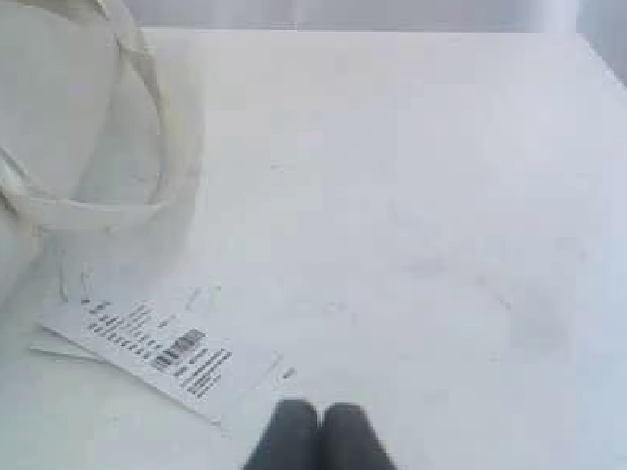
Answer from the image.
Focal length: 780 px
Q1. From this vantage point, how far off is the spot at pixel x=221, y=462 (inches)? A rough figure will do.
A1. 12 inches

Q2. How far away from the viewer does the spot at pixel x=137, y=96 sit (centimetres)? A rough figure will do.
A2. 60 centimetres

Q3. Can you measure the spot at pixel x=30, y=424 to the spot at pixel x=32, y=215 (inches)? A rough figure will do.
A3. 4 inches

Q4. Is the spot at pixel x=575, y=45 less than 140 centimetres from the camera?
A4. Yes

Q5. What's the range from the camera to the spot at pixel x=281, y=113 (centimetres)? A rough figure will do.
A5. 58 centimetres

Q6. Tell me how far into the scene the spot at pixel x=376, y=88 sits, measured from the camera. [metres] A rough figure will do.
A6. 0.63 metres

